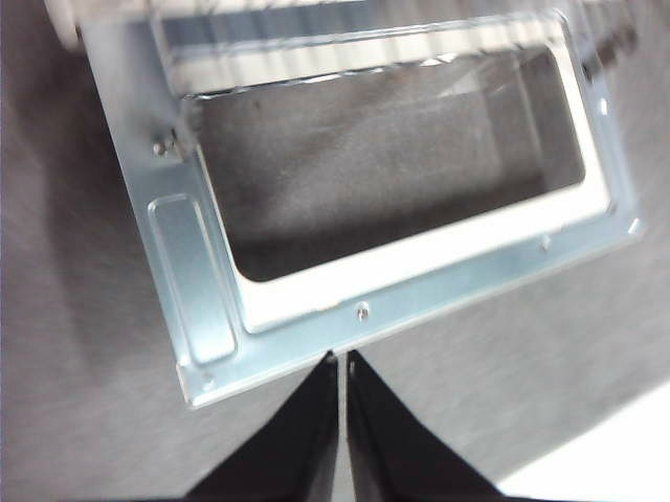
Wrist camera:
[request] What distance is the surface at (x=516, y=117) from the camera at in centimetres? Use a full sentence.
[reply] The depth at the surface at (x=516, y=117) is 32.9 cm.
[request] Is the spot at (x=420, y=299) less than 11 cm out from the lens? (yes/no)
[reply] no
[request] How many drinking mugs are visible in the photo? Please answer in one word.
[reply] Zero
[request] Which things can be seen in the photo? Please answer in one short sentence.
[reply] A pale blue framed object with a white-edged rectangular window, a grey surface and part of a black gripper are visible.
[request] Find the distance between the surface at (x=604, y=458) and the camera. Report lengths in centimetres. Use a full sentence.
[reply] From the lens, the surface at (x=604, y=458) is about 34.1 cm away.
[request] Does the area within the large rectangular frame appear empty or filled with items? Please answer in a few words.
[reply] It appears empty.
